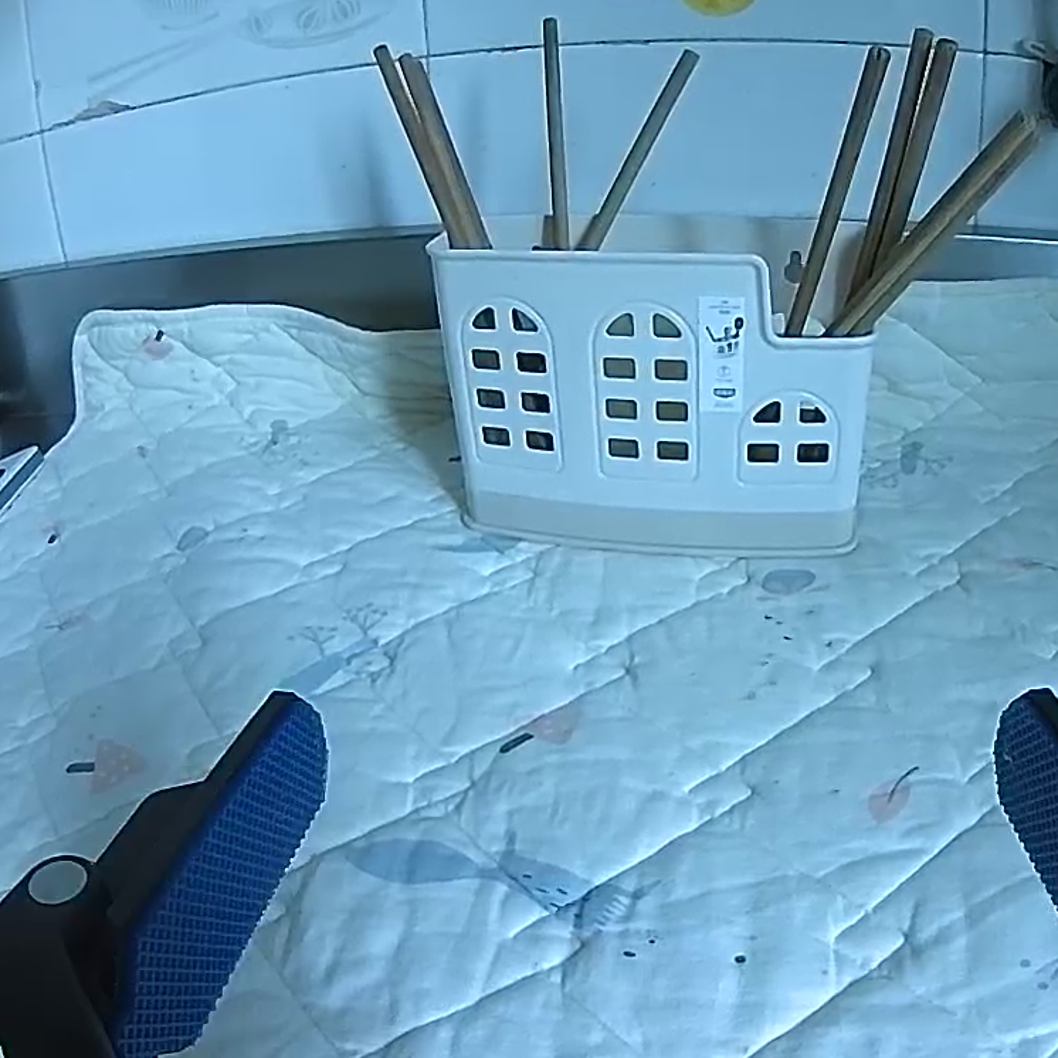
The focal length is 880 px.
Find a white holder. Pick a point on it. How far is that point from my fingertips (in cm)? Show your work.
Where the fingertips would meet: at (661, 700), depth ≈ 12.9 cm
White holder: at (637, 400), depth ≈ 37.3 cm
Forward = object depth − fingertip depth = 37.3 − 12.9 = 24.4 cm
Right of the fingertips ≈ -0.8 cm
Down from the fingertips ≈ -6.2 cm
Total distance = √(forward² + right² + down²) = √(24.4² + (-0.8)² + (-6.2)²) = 25.2 cm
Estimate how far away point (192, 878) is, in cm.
6.7
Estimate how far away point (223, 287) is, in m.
0.54
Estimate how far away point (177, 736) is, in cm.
29.7
